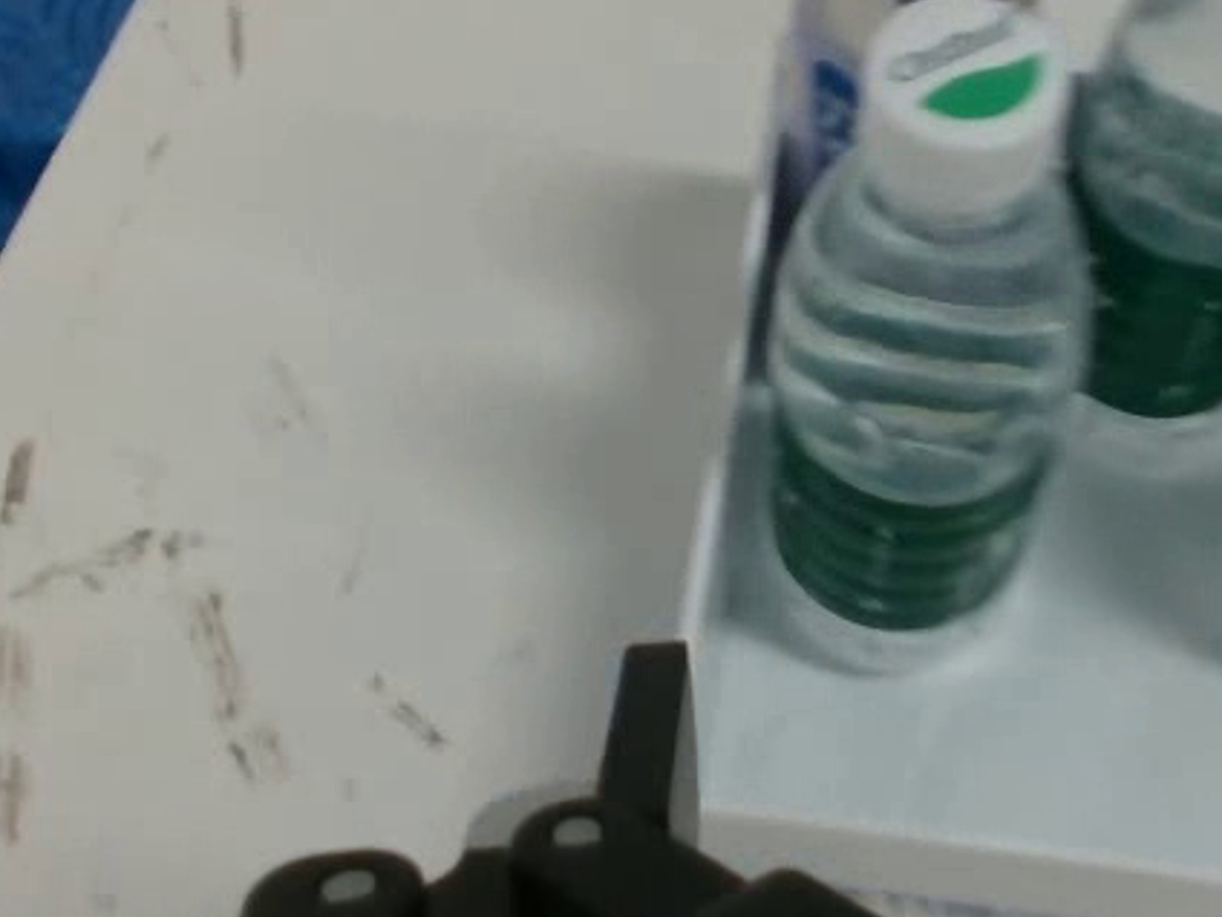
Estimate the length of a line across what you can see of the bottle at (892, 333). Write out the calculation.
Real size ≈ 5.7 cm
Opposite edges: (773, 333), (1085, 333)
Apparent size = 1085 - 773 = 312 px
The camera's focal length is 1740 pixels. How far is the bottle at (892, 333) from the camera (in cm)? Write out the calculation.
Depth = focal length × real size / apparent size = 1740 × 5.7 / 312 = 31.8 cm
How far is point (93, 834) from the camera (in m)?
0.399
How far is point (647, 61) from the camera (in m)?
0.525
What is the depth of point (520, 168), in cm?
50.1
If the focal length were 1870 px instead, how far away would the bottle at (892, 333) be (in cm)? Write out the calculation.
Depth = focal length × real size / apparent size = 1870 × 5.7 / 312 = 34.2 cm
